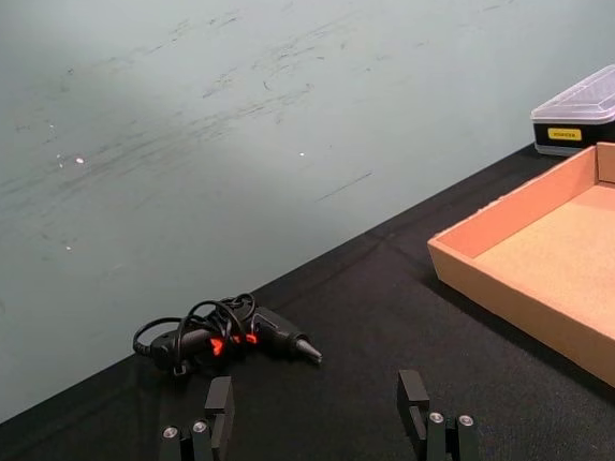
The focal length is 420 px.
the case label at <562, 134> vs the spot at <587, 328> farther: The case label at <562, 134>.
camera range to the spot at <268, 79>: 66.5 centimeters.
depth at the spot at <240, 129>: 67.6 centimeters.
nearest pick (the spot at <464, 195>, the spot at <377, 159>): The spot at <464, 195>.
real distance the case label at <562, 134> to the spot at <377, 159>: 34.5 centimeters.
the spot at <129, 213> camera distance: 66.3 centimeters.
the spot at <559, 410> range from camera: 23.3 centimeters.
